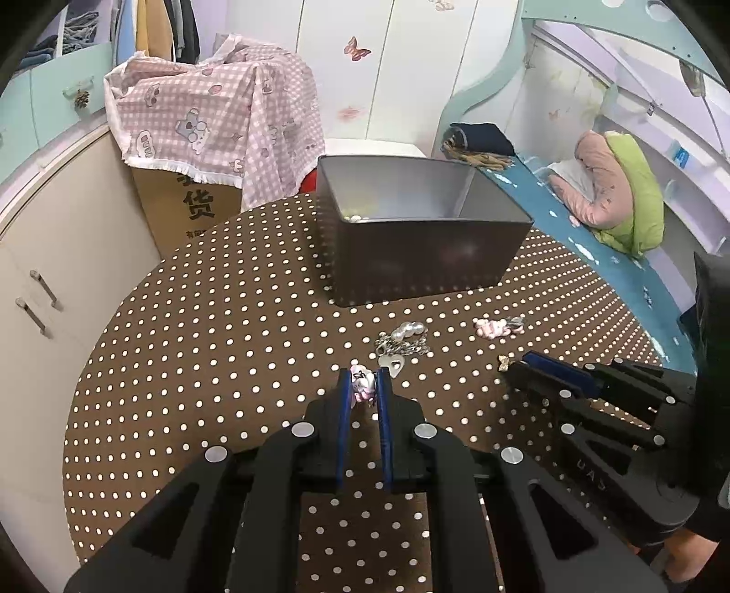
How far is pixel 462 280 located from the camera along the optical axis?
20.2 cm

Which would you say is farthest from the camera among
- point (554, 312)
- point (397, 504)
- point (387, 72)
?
point (387, 72)

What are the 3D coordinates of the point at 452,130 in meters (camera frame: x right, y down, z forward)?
(0.428, -0.872, 1.161)

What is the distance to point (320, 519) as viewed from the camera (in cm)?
10.6

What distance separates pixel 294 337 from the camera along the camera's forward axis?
16.9cm

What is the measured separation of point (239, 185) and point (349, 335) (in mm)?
613

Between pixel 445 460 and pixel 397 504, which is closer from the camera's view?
pixel 445 460

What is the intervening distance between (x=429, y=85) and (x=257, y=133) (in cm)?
107.0

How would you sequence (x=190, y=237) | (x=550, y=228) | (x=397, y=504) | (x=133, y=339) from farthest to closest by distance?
(x=550, y=228)
(x=190, y=237)
(x=133, y=339)
(x=397, y=504)

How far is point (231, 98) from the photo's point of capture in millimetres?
452

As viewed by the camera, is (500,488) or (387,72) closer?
(500,488)

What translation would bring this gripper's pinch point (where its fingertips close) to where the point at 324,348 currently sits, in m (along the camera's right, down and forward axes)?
(-0.025, -0.009, 0.037)

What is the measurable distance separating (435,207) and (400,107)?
129.8 centimetres

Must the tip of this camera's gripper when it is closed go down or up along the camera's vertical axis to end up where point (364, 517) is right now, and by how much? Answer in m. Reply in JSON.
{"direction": "down", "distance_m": 0.068}

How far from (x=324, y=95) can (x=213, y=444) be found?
1.447m

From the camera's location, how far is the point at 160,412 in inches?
4.83

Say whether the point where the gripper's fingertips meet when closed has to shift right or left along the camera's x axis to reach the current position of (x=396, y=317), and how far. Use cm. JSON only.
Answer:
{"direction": "right", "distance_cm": 2.0}

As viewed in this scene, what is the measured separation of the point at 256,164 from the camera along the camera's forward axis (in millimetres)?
553

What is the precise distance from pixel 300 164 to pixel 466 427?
3.535 feet

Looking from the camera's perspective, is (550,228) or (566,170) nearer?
(550,228)

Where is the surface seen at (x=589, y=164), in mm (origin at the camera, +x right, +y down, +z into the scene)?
(1150, -731, 973)

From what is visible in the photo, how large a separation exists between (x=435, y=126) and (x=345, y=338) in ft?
4.991

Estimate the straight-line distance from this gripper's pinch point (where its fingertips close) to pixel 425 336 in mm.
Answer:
65

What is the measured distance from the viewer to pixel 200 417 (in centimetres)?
12.7

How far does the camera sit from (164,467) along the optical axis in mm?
104

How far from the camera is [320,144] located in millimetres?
1051

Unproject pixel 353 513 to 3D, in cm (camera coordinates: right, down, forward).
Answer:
(-0.6, 10.1, 11.0)
